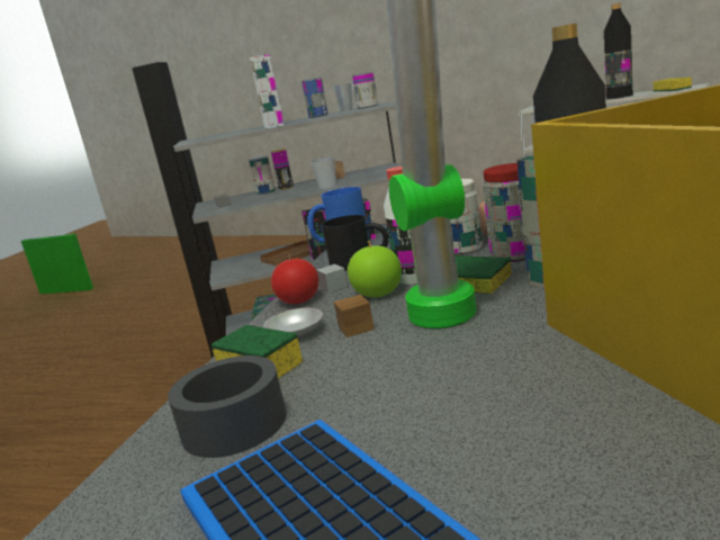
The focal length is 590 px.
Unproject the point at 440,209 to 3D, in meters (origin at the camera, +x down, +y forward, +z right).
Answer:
(-0.067, 0.660, 0.090)

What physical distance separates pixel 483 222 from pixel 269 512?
67.1cm

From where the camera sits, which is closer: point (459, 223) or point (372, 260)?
point (372, 260)

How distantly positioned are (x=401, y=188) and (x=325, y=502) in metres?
0.353

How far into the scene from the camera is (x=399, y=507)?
395 millimetres

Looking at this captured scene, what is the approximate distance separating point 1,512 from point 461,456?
1.695 m

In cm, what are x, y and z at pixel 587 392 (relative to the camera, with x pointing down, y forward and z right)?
(10.7, 51.7, 20.0)

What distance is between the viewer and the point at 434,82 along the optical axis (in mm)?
608

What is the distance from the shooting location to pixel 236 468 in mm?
470

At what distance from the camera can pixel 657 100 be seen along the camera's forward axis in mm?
611

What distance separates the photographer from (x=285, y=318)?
2.550ft

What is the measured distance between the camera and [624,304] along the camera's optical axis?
0.518 meters

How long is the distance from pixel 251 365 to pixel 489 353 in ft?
0.803

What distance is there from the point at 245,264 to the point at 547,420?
1611 mm

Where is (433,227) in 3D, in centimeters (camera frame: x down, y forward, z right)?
(-4.8, 67.0, 8.4)

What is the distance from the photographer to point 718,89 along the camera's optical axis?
62.8cm

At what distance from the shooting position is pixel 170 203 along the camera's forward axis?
7.189 ft

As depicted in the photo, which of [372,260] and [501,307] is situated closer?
[501,307]

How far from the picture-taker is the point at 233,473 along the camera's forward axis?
1.526 ft

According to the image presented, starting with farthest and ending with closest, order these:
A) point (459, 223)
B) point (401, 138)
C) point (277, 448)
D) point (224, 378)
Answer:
point (459, 223)
point (401, 138)
point (224, 378)
point (277, 448)

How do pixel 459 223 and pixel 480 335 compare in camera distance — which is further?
pixel 459 223

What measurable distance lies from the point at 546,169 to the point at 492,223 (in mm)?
285

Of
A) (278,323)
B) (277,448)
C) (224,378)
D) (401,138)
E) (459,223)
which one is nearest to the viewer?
(277,448)
